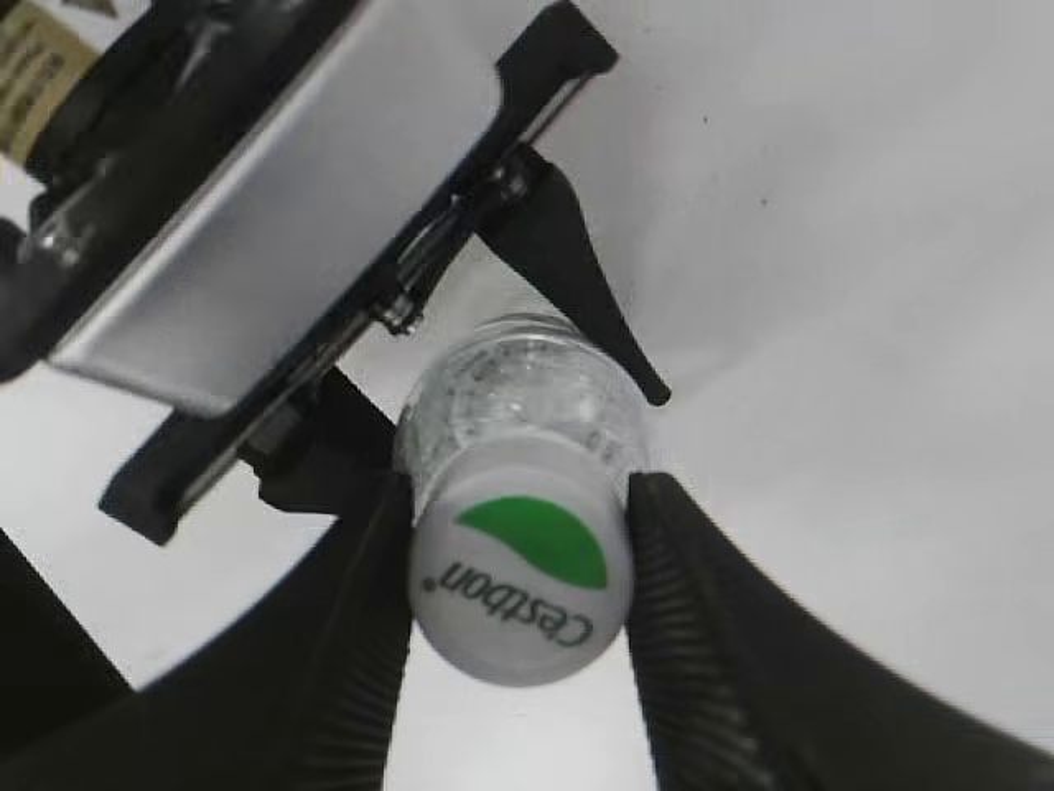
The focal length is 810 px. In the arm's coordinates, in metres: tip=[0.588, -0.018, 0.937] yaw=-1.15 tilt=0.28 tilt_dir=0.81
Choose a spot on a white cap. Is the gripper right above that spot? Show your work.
White cap: at (514, 569)
Spot straight below the gripper: (523, 535)
Offset right in the picture ~ 0.000 m
Offset up in the picture ~ 0.000 m
Picture right, in the arm's axes = (cos(yaw), sin(yaw)) = (cos(-1.15), sin(-1.15)) = (0.408, -0.913)
Picture up, in the arm's axes = (-sin(yaw), cos(yaw)) = (0.913, 0.408)
Move = offset right * picture right + offset up * picture up = 0.000 * (0.408, -0.913) + 0.000 * (0.913, 0.408) = (0.000, 0.000) m
Target = tip + move = (0.588, -0.018) + (0.000, 0.000) = (0.588, -0.018) m
Length of the move = sqrt(0.000**2 + 0.000**2) = 0.000 m
Lined up (within 0.02 m)? 0.000 < 0.02, so yes
